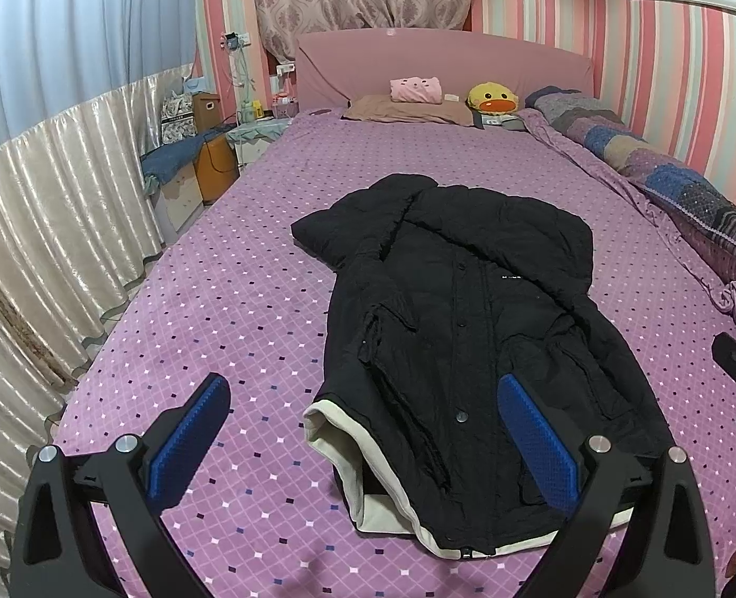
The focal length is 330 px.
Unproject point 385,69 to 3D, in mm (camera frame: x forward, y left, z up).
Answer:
(1663, -118, 1417)

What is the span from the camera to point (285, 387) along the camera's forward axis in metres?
0.455

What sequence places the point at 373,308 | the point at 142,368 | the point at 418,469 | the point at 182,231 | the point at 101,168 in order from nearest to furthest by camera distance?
the point at 418,469
the point at 373,308
the point at 142,368
the point at 101,168
the point at 182,231

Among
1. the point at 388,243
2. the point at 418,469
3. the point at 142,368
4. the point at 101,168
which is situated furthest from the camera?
the point at 101,168

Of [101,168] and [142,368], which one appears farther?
[101,168]

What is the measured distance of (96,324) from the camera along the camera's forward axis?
114.7cm

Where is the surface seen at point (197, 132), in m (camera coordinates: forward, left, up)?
(1.779, 1.152, 1.116)

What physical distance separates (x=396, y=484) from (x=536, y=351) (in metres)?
0.288

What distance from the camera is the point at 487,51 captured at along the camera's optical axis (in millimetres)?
1513

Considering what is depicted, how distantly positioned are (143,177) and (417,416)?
188.0 cm

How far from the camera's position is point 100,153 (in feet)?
3.455

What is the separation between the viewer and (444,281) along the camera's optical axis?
1.903 feet

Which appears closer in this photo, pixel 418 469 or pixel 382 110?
pixel 418 469

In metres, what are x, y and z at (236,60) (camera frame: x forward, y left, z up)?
(1.744, 0.941, 1.706)

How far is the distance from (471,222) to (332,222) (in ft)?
0.986

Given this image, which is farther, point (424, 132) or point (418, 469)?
point (424, 132)

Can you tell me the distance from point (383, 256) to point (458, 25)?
1952mm

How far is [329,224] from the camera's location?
26.77 inches

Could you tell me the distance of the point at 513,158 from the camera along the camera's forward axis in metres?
1.149

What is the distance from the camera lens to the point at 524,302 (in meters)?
0.505

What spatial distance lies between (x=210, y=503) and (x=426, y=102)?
1999 millimetres

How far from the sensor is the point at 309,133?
1423mm

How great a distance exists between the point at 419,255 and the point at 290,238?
0.312 meters
